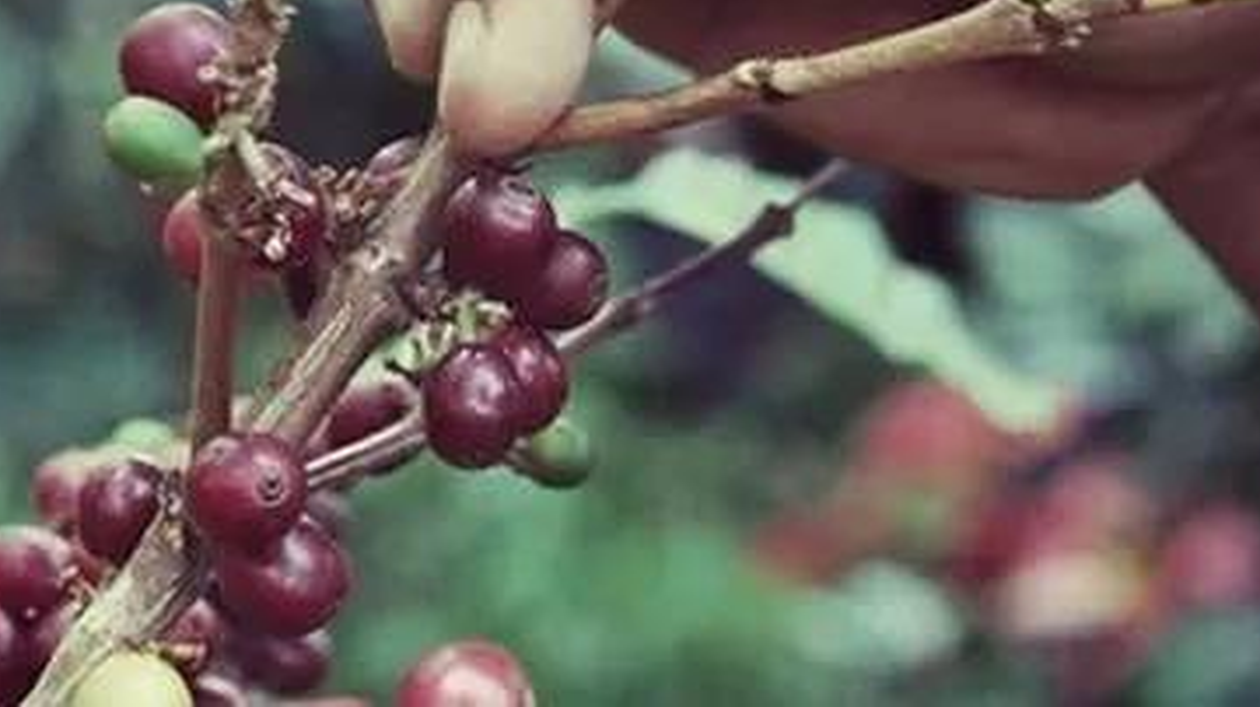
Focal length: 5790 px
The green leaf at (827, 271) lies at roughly 780 mm from the camera.
